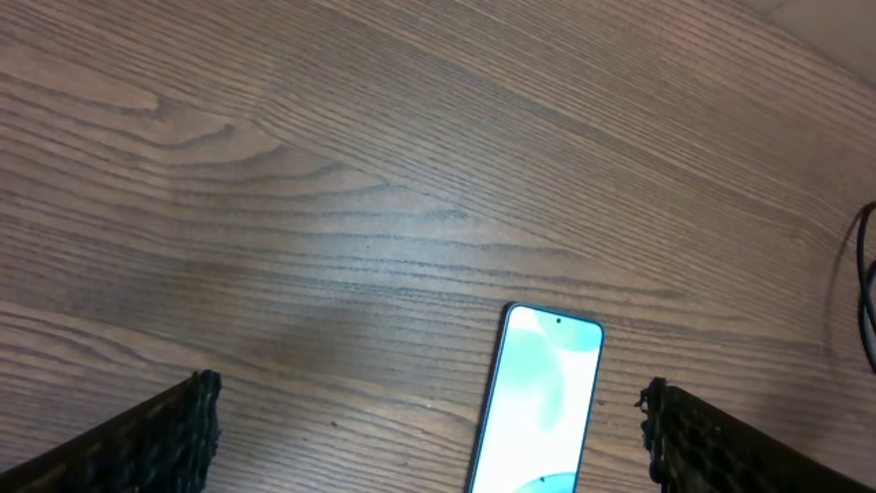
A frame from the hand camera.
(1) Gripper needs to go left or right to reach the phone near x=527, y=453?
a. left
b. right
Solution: b
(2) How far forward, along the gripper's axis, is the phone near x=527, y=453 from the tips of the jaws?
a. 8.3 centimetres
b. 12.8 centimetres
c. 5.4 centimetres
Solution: b
